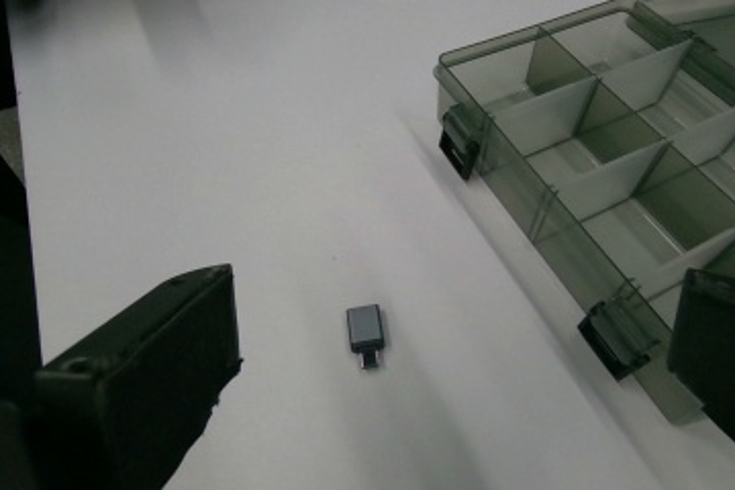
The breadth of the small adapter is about 1.4 cm.
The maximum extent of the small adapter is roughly 2.7 cm.
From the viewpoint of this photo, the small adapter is 19.1 cm away.
